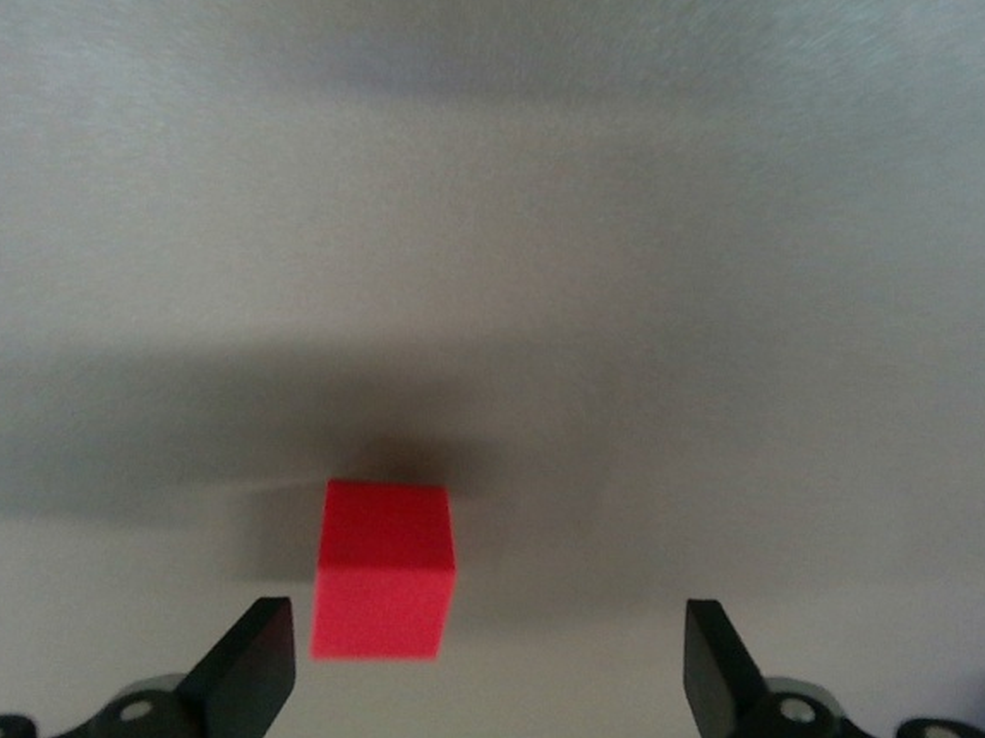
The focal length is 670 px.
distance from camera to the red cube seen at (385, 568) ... 16 centimeters
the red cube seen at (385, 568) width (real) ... 3 centimeters
